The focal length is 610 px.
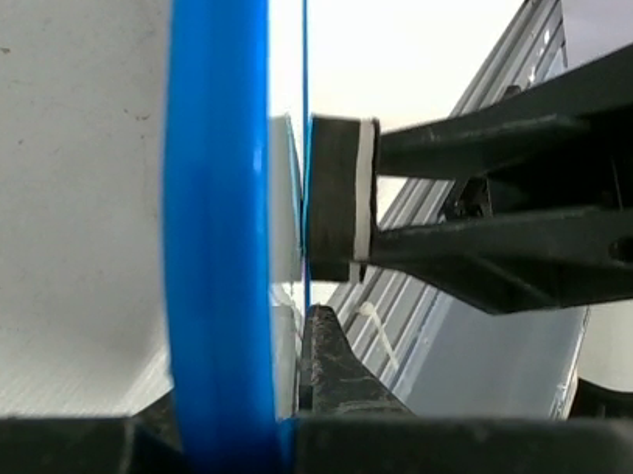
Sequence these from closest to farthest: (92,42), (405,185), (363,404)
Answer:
(363,404) < (92,42) < (405,185)

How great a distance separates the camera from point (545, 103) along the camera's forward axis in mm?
176

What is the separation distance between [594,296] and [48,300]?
0.600ft

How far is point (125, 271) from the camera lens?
23.9cm

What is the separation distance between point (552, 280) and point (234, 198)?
0.554ft

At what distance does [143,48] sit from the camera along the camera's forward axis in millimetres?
239

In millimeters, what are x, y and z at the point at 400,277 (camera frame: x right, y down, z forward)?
(61, 30, 444)

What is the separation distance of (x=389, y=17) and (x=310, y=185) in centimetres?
27.5

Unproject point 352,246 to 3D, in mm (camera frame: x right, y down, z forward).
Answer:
(10, 3, 166)

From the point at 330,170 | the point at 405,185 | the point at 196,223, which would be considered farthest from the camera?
the point at 405,185

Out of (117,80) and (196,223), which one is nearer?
(196,223)

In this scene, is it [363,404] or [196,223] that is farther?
[363,404]

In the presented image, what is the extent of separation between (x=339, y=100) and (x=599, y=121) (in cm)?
20.0

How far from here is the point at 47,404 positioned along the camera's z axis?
21.4cm

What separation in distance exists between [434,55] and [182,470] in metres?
0.453

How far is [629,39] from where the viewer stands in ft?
2.385

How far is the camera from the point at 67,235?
21.7 cm

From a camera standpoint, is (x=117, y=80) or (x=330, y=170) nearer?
(x=330, y=170)

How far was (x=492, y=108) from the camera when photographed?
0.588 ft

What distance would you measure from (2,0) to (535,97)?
0.547 feet

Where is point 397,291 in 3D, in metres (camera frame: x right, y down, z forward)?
(0.059, 0.040, 0.442)

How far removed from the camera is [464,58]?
1.667 feet

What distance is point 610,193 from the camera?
193 millimetres
